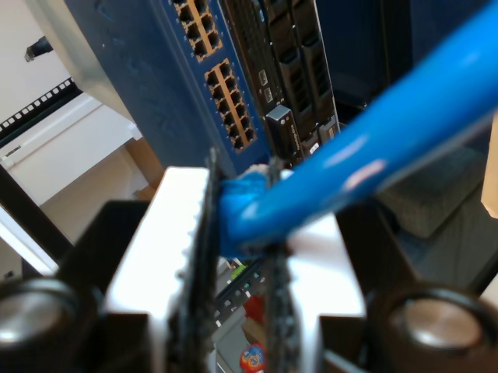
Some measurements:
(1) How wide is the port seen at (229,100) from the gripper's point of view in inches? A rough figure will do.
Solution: 1
